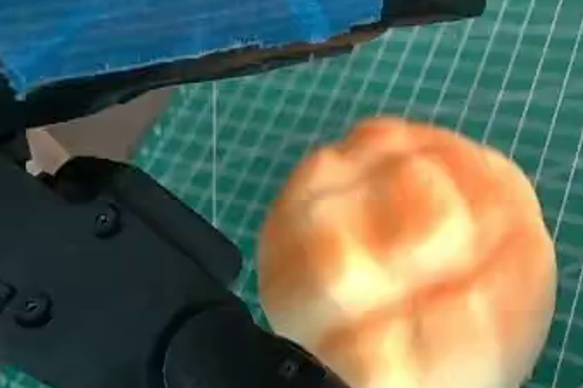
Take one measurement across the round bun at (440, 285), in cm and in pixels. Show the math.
Actual size: about 7.2 cm
Edge pixels: (299, 164), (534, 365)
Apparent size = sqrt((534 - 299)^2 + (365 - 164)^2) = 309 px
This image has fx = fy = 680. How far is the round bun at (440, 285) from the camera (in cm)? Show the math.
Depth = focal length * actual size / apparent size = 680 * 7.2 / 309 = 15.8 cm
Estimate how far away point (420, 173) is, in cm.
15.6
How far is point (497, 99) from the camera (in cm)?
21.9
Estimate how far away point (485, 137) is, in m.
0.212
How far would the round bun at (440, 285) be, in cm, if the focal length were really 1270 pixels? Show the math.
Depth = focal length * actual size / apparent size = 1270 * 7.2 / 309 = 29.6 cm
